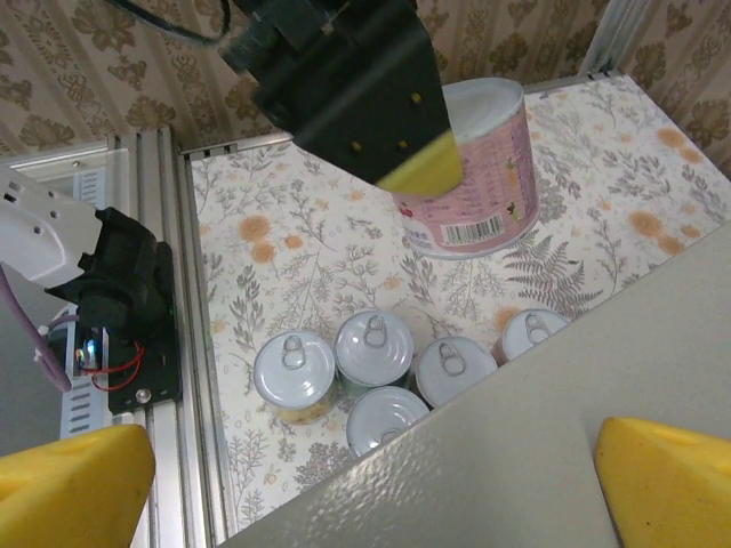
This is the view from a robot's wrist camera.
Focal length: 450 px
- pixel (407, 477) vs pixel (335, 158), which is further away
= pixel (335, 158)
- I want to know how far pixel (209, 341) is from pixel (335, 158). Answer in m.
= 0.379
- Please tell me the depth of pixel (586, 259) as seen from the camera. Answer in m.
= 0.535
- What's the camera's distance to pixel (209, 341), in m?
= 0.484
